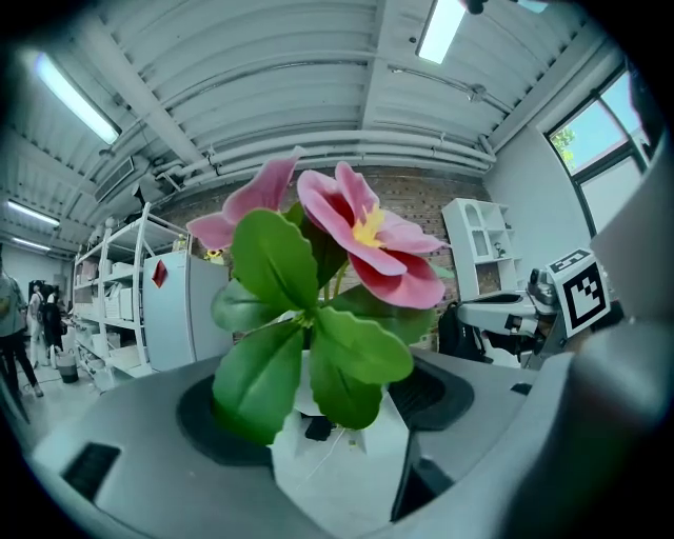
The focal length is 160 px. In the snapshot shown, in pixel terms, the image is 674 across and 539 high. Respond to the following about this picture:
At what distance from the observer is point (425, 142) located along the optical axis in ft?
4.31

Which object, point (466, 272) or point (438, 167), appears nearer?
point (466, 272)

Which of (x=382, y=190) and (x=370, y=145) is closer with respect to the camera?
(x=370, y=145)

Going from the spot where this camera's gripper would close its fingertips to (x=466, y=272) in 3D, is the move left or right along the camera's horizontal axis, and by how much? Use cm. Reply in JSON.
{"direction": "right", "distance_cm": 133.1}

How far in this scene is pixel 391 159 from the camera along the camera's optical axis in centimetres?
158.3

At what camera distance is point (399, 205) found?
1642mm

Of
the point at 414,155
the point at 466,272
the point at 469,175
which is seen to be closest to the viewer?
the point at 466,272

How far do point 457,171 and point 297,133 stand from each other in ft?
7.33

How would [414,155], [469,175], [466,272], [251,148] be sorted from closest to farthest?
[251,148]
[466,272]
[414,155]
[469,175]

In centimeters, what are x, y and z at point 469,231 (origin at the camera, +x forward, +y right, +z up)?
(131.2, 133.3, 38.6)

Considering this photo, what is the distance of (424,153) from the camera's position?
1465 millimetres

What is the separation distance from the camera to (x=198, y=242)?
143.8cm

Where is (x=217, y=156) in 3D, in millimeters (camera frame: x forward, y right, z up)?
(1140, -1166, 1106)

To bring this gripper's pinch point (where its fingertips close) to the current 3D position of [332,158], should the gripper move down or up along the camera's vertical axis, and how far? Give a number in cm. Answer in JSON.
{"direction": "up", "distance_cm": 124.4}

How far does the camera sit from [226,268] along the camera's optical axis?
131.9 centimetres

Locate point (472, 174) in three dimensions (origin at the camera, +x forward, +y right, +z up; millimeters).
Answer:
(1791, 2087, 1469)

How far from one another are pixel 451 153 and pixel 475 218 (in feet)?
3.08

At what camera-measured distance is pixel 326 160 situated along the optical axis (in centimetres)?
151.3

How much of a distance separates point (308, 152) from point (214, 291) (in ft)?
5.11

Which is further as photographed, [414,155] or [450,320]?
[414,155]

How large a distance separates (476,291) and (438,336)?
584 mm

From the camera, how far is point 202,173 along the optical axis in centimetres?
132.6

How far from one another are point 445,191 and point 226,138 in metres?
2.77

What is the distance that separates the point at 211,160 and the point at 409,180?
2.22 m

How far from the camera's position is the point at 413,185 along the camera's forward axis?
1707 mm

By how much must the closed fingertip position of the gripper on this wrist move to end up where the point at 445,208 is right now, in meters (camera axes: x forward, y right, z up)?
(1.447, 1.245, 0.748)

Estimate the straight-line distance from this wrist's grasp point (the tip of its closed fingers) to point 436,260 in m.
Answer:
1.82
